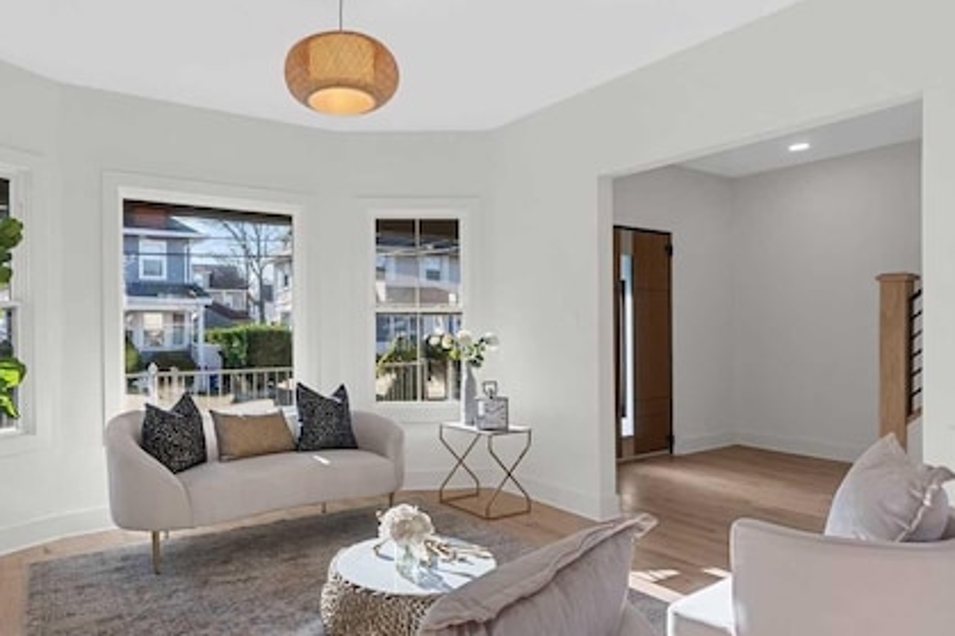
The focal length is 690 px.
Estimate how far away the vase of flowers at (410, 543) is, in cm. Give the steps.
Opposite edges: (409, 503), (409, 573)
Physical size: about 27.2 cm
Apparent size = 573 - 503 = 70 px
Depth = focal length * physical size / apparent size = 690 * 27.2 / 70 = 268.1 cm
